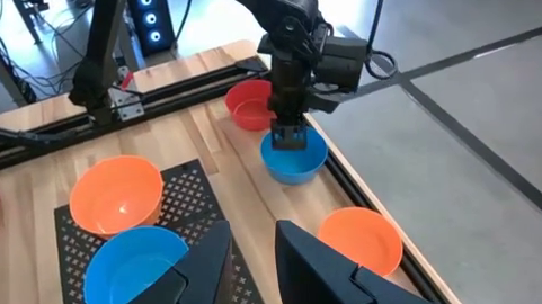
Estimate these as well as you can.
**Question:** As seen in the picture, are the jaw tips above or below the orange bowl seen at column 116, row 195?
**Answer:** Below.

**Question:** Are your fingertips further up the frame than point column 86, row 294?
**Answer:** Yes.

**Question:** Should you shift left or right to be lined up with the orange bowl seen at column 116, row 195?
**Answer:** Left.

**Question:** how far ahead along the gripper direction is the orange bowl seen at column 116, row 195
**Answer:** 366 mm.

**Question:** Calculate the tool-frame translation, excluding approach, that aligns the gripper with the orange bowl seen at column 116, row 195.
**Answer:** 161 mm to the left and 142 mm down.

